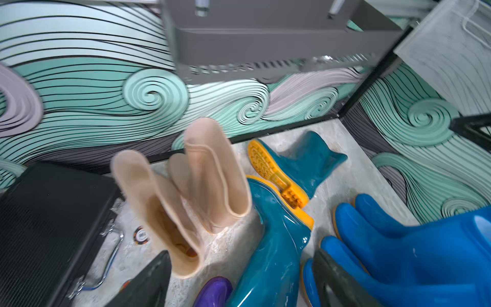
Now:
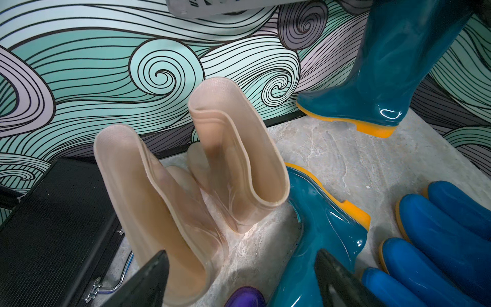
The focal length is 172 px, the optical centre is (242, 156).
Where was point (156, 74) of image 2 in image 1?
[147, 94]
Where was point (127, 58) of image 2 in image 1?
[122, 81]
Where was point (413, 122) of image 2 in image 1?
[351, 146]
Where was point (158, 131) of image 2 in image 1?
[141, 140]
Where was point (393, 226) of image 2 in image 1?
[330, 227]
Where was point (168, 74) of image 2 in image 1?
[157, 95]
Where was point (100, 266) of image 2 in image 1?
[84, 264]
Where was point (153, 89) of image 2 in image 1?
[142, 105]
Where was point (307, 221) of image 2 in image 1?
[268, 223]
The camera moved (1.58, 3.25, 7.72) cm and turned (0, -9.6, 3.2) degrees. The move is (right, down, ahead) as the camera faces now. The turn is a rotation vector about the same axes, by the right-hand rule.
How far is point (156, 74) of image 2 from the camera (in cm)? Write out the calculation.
Match in image 1: (147, 94)
Lens distortion: small, but non-square pixels can throw off triangulation
Estimated depth ≈ 34.5 cm
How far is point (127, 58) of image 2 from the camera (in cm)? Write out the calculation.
Match in image 1: (122, 81)
Lens distortion: small, but non-square pixels can throw off triangulation
Estimated depth ≈ 30.6 cm
